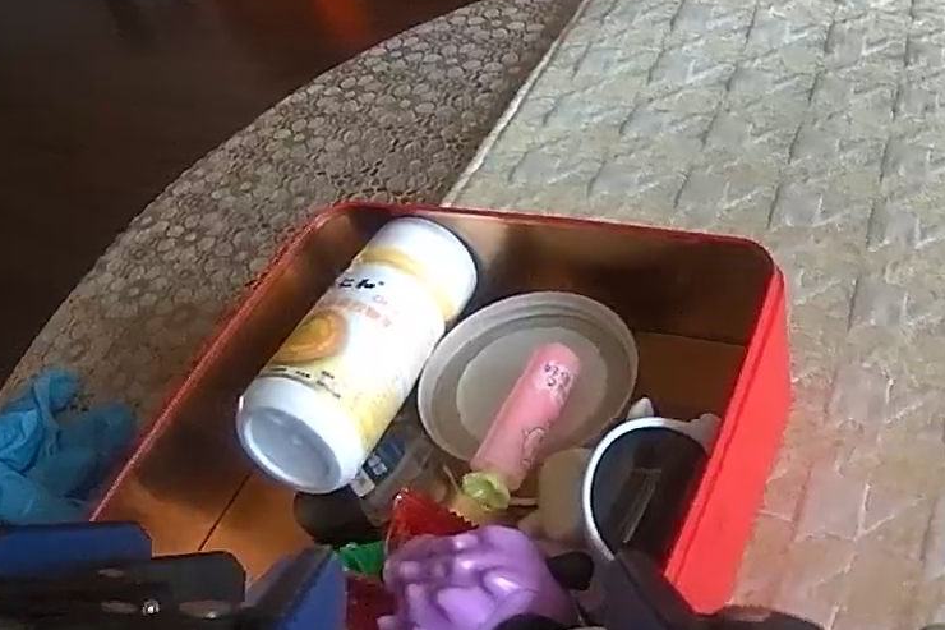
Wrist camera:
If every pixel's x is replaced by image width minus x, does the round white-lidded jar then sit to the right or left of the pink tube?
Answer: Right.
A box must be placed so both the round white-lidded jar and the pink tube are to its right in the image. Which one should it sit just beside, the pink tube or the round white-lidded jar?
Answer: The round white-lidded jar.
